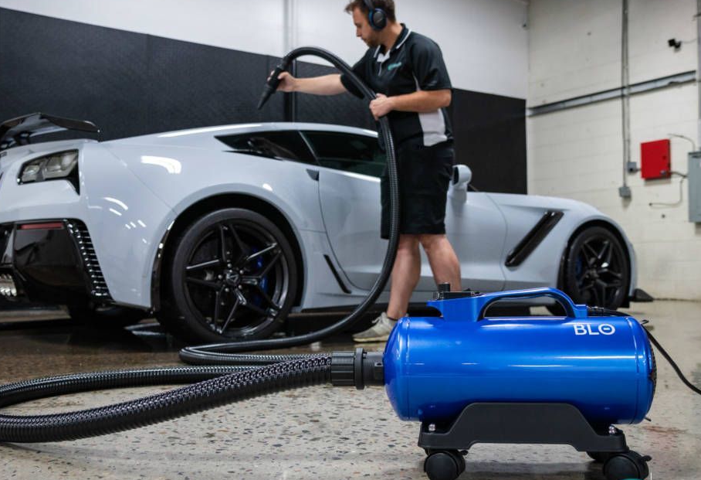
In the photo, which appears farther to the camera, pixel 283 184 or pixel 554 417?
pixel 283 184

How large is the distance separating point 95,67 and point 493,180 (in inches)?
223

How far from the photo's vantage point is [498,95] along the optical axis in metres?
9.69

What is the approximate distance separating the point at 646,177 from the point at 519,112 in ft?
7.38

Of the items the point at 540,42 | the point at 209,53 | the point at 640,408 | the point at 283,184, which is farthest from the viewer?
the point at 540,42

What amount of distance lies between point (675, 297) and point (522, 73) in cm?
403

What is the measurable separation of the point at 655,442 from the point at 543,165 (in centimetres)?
889

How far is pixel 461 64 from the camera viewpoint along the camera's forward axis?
9.27 meters

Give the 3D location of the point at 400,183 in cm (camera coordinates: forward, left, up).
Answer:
(315, -24, 27)

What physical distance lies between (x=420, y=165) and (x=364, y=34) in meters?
0.78

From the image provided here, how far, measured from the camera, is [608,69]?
9.05 meters

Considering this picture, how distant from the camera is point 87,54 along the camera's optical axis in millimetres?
6326

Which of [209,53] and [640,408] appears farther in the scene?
[209,53]

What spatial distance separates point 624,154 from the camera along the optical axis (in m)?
8.79

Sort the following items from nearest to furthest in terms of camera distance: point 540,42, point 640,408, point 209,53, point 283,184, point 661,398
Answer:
1. point 640,408
2. point 661,398
3. point 283,184
4. point 209,53
5. point 540,42

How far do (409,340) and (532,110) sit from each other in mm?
9604

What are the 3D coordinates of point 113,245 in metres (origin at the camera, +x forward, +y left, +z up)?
(2.75, 1.01, -0.02)

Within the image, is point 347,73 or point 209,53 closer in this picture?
point 347,73

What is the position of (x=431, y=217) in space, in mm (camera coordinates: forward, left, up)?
(3097, -383, 106)

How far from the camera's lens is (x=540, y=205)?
425cm

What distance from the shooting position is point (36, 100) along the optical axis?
6024 mm

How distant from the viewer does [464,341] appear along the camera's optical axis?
42.9 inches

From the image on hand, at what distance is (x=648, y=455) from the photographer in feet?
4.04
